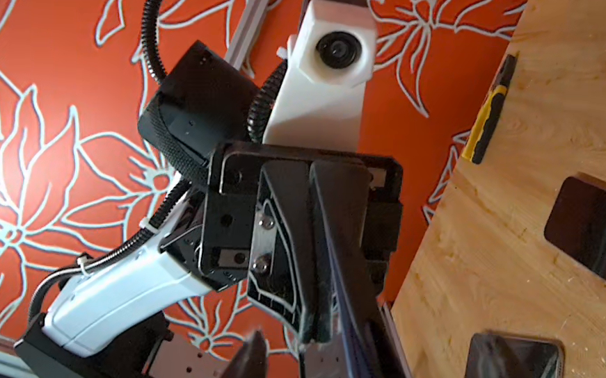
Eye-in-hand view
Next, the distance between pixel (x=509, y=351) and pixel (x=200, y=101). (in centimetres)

I get 24.4 centimetres.

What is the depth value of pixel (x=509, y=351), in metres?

It's 0.088 metres away.

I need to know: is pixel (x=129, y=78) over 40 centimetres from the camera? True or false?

true

